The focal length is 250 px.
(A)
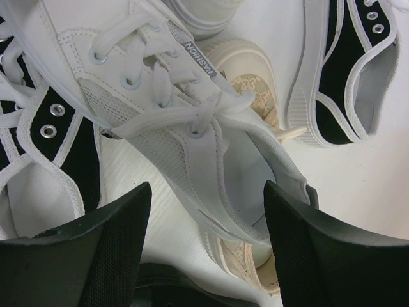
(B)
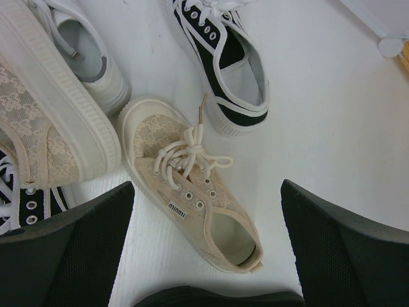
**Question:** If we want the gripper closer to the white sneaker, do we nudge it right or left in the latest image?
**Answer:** left

